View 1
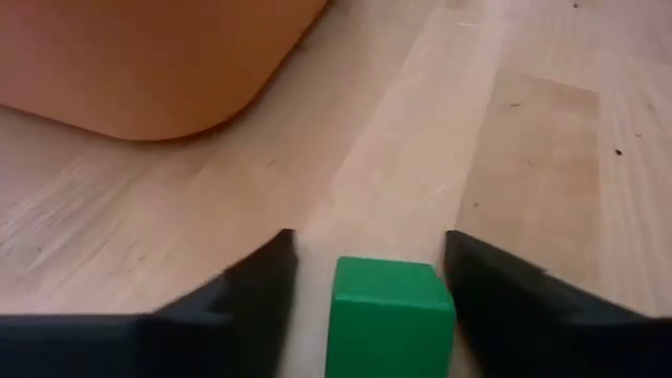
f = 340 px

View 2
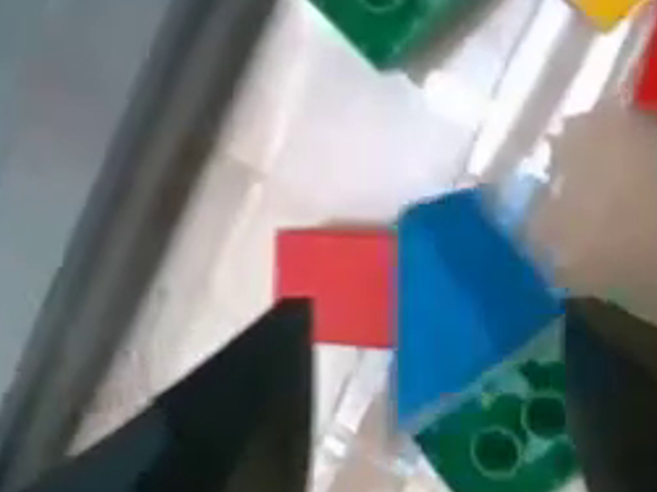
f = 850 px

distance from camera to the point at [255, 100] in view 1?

4.6 in

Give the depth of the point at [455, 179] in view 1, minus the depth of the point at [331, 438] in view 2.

-5.8 in

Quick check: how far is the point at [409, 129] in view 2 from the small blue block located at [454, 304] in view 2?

2.2 in

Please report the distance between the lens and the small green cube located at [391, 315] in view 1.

2.6 in

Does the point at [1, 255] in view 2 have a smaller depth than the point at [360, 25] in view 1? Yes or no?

No

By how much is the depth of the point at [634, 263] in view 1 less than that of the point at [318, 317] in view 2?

5.1 in

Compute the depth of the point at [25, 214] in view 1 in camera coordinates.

3.4 in

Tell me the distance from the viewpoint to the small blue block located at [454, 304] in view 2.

8.2 in

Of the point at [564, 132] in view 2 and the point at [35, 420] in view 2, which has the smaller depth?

The point at [564, 132] in view 2

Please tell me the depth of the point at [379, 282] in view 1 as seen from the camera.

2.9 in

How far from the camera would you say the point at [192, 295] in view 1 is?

2.5 in

